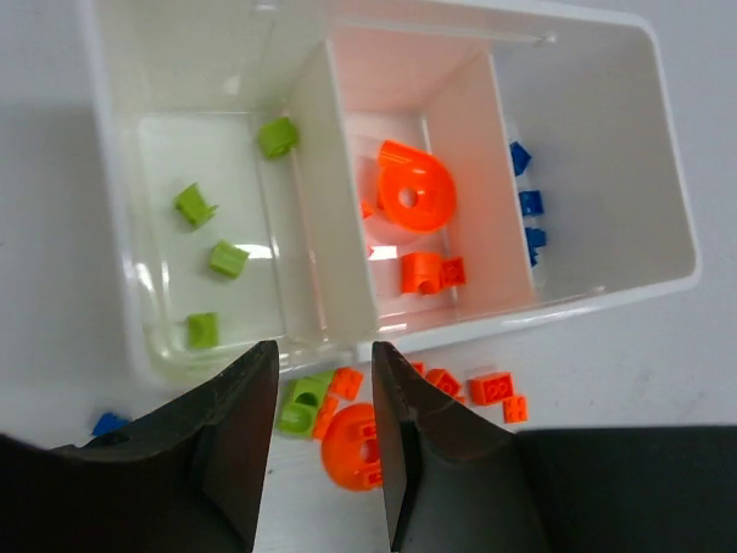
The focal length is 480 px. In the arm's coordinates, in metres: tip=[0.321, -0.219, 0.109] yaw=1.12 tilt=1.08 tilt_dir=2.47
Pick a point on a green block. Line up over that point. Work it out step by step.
Green block: pixel (227, 261)
Going straight down, the gripper lands at: (318, 352)
Error right in the image ~ -0.021 m
Error up in the image ~ 0.045 m
Image right, in the arm's axes = (cos(yaw), sin(yaw)) = (cos(1.12), sin(1.12)) = (0.436, 0.900)
Image up, in the arm's axes = (-sin(yaw), cos(yaw)) = (-0.900, 0.436)
Move = error right * image right + error up * image up = -0.021 * (0.436, 0.900) + 0.045 * (-0.900, 0.436) = (-0.050, 0.001) m
Target = tip + move = (0.321, -0.219) + (-0.050, 0.001) = (0.271, -0.218) m
Length of the move = sqrt((-0.050)**2 + 0.001**2) = 0.050 m
Lined up to begin with (within 0.02 m)? 0.050 >= 0.02, so no
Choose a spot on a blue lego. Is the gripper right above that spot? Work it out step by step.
Blue lego: pixel (521, 157)
Going straight down, the gripper lands at: (318, 352)
Error right in the image ~ 0.164 m
Error up in the image ~ 0.131 m
Image right, in the arm's axes = (cos(yaw), sin(yaw)) = (cos(1.12), sin(1.12)) = (0.436, 0.900)
Image up, in the arm's axes = (-sin(yaw), cos(yaw)) = (-0.900, 0.436)
Move = error right * image right + error up * image up = 0.164 * (0.436, 0.900) + 0.131 * (-0.900, 0.436) = (-0.046, 0.205) m
Target = tip + move = (0.321, -0.219) + (-0.046, 0.205) = (0.275, -0.014) m
Length of the move = sqrt((-0.046)**2 + 0.205**2) = 0.210 m
Lined up (within 0.02 m)? 0.210 >= 0.02, so no
